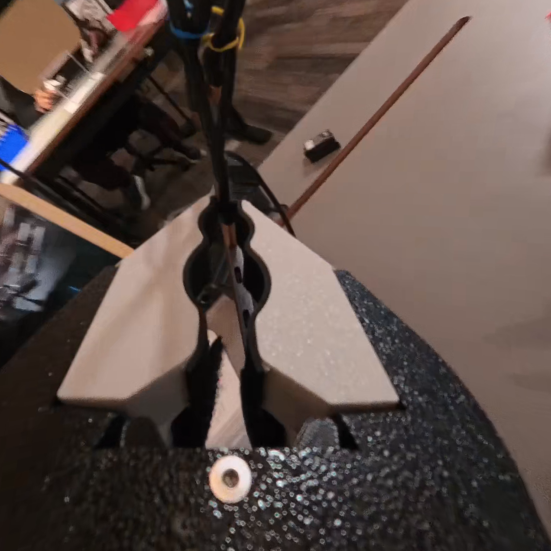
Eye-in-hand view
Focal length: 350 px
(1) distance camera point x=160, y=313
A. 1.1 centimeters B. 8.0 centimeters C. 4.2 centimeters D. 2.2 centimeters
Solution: B
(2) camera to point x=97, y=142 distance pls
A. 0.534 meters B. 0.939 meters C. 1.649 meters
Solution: C
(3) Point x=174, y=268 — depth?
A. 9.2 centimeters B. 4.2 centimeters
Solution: A
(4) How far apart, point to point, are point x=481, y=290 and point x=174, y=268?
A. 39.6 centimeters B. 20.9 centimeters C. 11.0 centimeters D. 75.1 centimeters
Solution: A
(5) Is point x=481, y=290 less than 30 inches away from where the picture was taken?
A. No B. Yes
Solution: B
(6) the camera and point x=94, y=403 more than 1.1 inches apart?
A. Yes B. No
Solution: A
